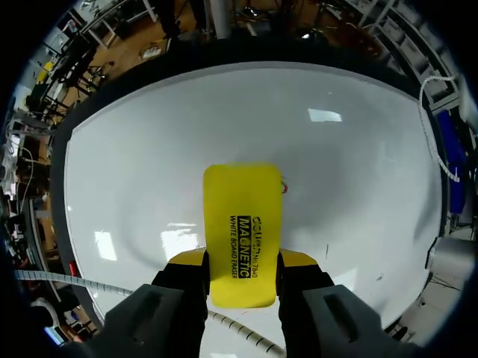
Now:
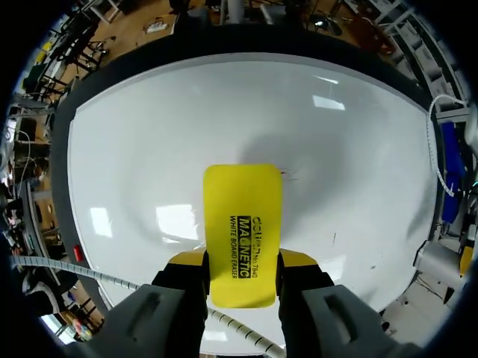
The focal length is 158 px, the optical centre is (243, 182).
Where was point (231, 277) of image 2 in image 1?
moved
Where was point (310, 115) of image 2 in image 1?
[304, 122]
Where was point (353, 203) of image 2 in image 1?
[358, 212]
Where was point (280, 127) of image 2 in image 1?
[273, 136]
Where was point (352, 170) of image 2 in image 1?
[355, 176]
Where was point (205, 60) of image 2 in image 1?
[198, 74]
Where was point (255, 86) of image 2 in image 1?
[246, 96]
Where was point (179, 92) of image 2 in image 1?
[173, 106]
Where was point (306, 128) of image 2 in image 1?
[301, 135]
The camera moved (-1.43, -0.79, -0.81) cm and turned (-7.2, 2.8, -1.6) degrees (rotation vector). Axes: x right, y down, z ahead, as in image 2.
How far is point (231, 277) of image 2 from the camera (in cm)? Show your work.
In image 1: it moved, so can't triangulate
Estimated depth ≈ 8.6 cm
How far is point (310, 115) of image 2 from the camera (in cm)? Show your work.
In image 1: (304, 122)
Lens distortion: too large to triangulate
Estimated depth ≈ 15.7 cm
